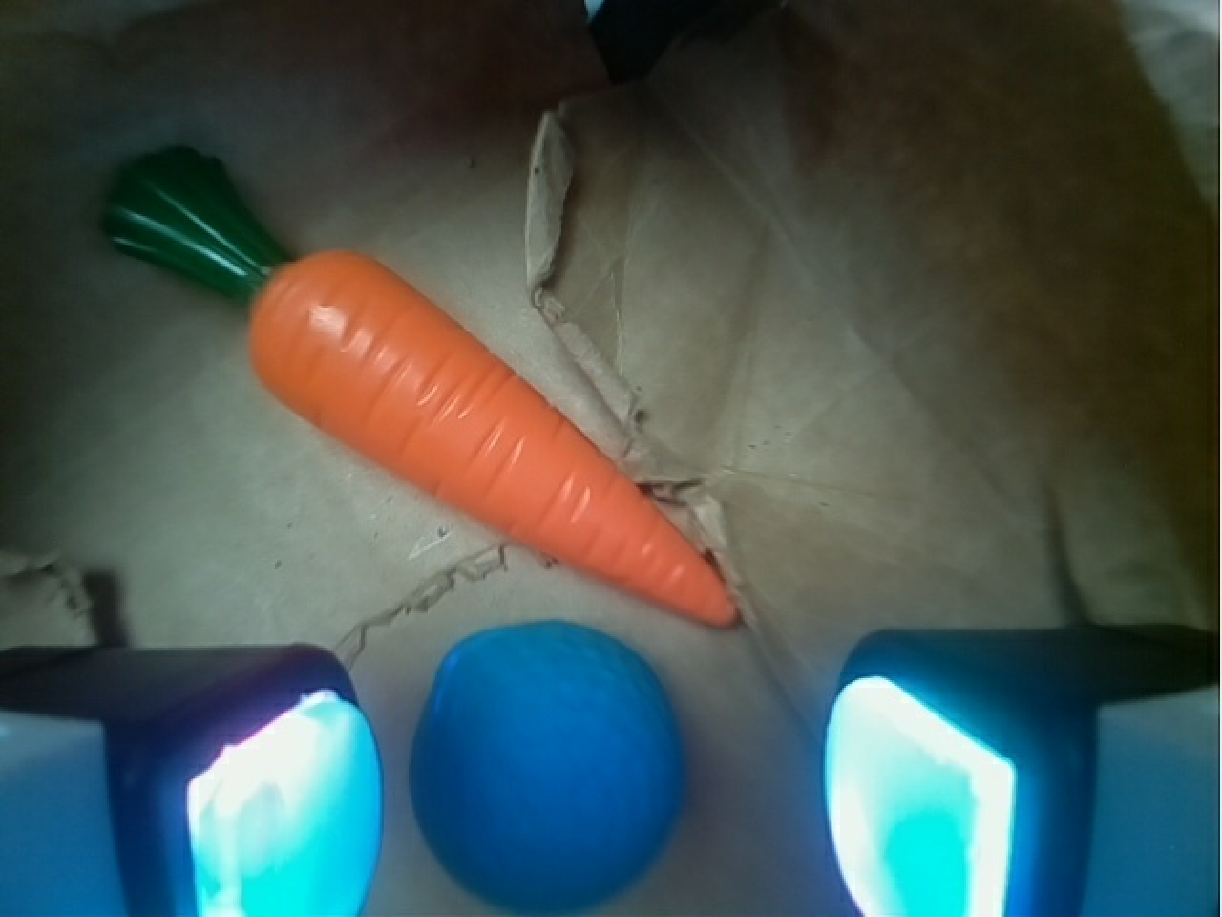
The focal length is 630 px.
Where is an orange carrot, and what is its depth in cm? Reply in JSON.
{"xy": [350, 344], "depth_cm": 9.8}
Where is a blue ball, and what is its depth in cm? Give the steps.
Position in the image: (548, 746)
Edge pixels: (411, 767), (682, 767)
Span in the image = 682 − 411 = 271 px
Actual span ≈ 3.9 cm
Distance from the camera = focal length × actual span / span in the image = 630 × 3.9 / 271 = 9.1 cm
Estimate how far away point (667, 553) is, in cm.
10.6
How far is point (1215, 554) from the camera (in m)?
0.087
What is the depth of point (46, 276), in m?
0.109
